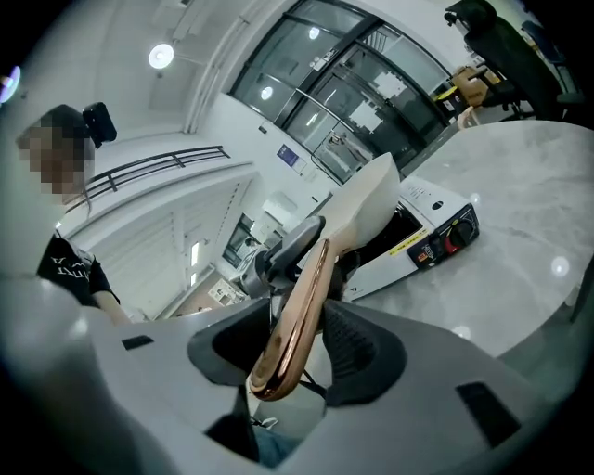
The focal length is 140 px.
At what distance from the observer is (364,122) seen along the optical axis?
6.727ft

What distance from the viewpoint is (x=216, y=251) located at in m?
5.374

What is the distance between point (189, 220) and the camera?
2.504 metres

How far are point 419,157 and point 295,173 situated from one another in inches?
95.69

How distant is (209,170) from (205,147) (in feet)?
4.168

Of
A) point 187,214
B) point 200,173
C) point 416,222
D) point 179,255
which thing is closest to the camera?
point 416,222

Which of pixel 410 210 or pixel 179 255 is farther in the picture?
pixel 179 255

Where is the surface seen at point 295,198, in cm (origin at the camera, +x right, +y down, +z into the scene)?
(-6.6, -75.6, 302.7)

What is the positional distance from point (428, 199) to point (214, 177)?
268.5 cm

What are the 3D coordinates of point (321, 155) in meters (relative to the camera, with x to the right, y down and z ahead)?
(0.446, -1.521, 2.518)

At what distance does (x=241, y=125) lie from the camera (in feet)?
8.399

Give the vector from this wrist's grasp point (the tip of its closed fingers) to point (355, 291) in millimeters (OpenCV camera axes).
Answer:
(138, 80, 189)

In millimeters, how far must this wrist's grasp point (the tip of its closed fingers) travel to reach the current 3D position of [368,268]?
218

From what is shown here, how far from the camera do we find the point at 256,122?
2447mm

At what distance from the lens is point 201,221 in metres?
2.969

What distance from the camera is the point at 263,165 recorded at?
2.891 meters

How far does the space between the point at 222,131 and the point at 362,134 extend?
3169 millimetres

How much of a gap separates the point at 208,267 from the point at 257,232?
3571 millimetres

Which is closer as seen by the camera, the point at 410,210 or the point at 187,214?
the point at 410,210

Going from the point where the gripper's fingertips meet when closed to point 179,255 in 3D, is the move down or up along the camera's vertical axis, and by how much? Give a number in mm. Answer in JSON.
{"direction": "down", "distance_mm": 488}

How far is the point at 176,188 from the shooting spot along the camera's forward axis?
156.3 centimetres

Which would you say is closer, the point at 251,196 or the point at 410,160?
the point at 410,160

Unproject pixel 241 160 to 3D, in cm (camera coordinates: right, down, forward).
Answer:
(-122.6, -156.7, 272.4)

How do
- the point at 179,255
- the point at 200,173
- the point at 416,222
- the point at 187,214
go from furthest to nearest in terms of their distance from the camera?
the point at 179,255
the point at 187,214
the point at 200,173
the point at 416,222

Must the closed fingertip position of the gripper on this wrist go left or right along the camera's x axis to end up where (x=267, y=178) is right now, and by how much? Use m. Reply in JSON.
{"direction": "left", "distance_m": 0.688}

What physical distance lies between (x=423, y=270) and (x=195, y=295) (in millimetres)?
6267

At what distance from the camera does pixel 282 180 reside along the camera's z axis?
9.566ft
